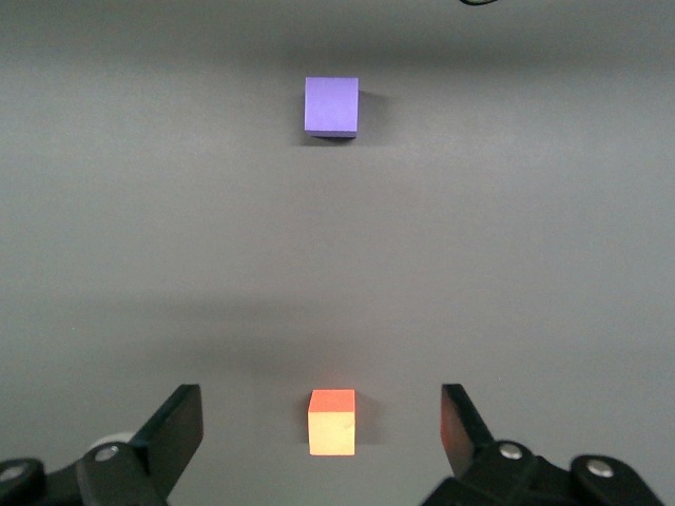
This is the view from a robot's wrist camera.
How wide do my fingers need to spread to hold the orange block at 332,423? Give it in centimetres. 6.4
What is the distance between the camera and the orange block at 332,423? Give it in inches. 21.1
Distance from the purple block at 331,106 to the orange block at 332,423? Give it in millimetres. 398
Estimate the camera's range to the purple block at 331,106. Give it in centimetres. 47.3
